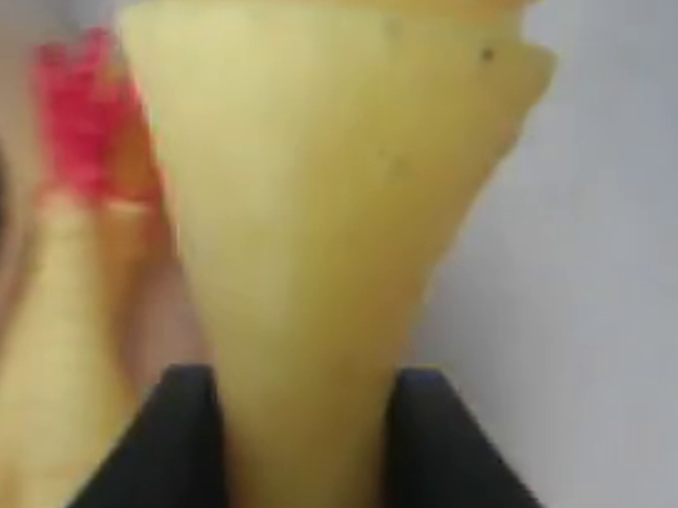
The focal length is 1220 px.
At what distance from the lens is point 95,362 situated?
0.278 metres

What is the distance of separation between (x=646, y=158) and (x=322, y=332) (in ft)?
0.712

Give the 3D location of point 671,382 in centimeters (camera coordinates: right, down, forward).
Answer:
(7.6, 2.9, 29.0)

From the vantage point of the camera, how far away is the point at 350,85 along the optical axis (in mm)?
96

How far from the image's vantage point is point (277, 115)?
0.097 metres

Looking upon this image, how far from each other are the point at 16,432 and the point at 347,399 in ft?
0.689

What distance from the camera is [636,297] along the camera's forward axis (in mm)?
297

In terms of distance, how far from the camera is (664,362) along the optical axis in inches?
11.46

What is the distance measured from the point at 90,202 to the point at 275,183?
198 millimetres

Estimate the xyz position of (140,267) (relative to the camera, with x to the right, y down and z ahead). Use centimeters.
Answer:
(-4.9, 0.3, 30.5)

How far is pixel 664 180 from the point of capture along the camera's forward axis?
30.0 cm

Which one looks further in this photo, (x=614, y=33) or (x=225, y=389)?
(x=614, y=33)

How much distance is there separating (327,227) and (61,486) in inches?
7.13

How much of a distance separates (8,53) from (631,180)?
16.0cm

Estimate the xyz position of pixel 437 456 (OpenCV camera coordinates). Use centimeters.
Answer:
(0.8, 1.6, 9.9)

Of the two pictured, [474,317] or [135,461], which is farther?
[474,317]

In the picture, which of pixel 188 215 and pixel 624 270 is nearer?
pixel 188 215

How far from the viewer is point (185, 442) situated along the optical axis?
10.0 cm

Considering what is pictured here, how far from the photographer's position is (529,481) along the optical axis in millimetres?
295

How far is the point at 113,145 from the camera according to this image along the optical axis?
0.295m
